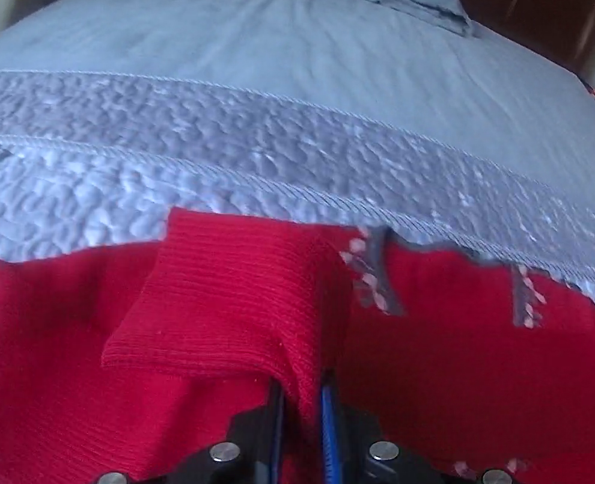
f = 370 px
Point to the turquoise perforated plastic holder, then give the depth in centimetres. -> No turquoise perforated plastic holder in view, so I can't say.
From where this photo was taken, how far away is point <77, 256>? Round it. -> 20 cm
Find the grey-blue quilted bedspread and give the pixel. -> <183, 135>
What's the length of the vector from point <53, 163> to point <394, 287>? Round it. -> 31 cm
